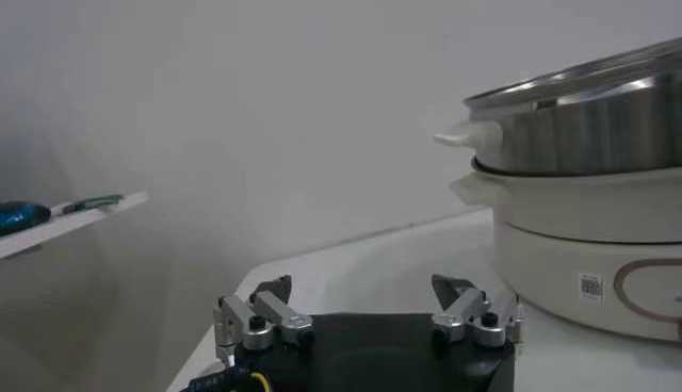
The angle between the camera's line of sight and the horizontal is 12 degrees.
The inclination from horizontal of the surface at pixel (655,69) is 80 degrees.
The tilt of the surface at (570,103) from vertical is 4 degrees.
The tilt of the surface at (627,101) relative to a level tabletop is 89 degrees.
